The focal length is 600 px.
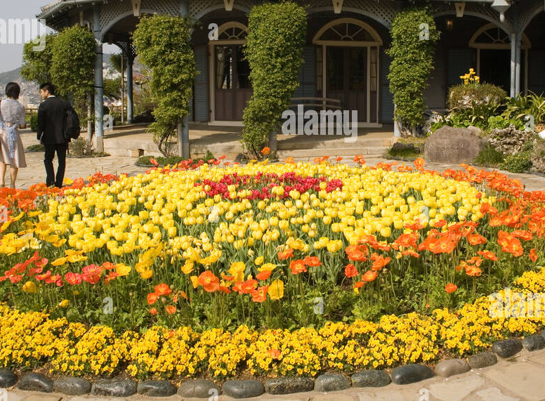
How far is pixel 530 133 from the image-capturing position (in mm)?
10812

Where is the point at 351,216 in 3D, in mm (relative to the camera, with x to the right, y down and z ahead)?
(587, 118, 4434)

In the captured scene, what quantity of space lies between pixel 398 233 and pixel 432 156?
24.2ft

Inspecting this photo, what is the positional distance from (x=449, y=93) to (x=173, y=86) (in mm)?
6146

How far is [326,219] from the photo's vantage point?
4305 mm

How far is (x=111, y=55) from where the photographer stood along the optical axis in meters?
24.7

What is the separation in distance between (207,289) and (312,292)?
71cm

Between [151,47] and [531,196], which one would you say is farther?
[151,47]

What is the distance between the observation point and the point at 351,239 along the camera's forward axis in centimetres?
384

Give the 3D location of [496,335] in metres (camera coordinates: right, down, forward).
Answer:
(1.32, 0.79, 3.52)

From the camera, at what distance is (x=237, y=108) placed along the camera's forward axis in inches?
639

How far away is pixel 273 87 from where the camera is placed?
39.0 feet

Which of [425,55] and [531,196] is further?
[425,55]

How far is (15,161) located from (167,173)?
246 cm

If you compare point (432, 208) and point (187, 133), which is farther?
point (187, 133)

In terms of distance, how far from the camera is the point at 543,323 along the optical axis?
12.0ft

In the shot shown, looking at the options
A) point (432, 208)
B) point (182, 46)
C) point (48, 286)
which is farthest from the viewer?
point (182, 46)

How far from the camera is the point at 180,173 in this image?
6939 mm

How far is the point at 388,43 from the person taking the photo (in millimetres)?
15474

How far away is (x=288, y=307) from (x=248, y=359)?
457 millimetres

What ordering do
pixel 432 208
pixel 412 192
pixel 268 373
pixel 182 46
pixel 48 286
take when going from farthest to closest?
1. pixel 182 46
2. pixel 412 192
3. pixel 432 208
4. pixel 48 286
5. pixel 268 373

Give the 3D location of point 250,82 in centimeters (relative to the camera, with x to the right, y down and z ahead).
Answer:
(-58, -314, 1589)

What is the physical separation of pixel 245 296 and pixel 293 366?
1.95 feet
